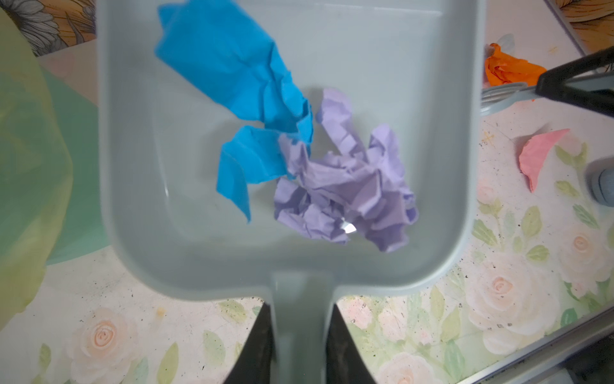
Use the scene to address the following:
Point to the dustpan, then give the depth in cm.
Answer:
(382, 60), 10.1 cm

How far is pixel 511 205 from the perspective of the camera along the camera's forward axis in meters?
0.35

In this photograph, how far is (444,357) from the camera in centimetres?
30.9

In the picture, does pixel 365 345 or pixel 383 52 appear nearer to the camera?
pixel 383 52

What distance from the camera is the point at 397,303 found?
0.32m

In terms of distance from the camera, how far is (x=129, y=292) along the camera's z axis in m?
0.32

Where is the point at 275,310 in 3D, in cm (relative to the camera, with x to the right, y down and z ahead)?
(-0.8, 3.8, 6.9)

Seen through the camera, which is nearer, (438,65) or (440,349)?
(438,65)

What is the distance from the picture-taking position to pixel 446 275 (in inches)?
13.00

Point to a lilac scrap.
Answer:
[349,186]

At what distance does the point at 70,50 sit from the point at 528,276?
85.4 centimetres

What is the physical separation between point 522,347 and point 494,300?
2.59 inches

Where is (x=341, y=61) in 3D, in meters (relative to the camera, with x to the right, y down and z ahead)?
(0.019, -0.053, 0.099)

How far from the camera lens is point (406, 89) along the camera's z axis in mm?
103

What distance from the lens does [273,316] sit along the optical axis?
0.07 metres

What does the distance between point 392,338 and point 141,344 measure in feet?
1.17

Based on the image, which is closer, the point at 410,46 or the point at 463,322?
the point at 410,46

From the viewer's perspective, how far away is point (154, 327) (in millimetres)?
309

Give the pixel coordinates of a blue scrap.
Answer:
(239, 76)

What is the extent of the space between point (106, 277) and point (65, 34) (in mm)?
413
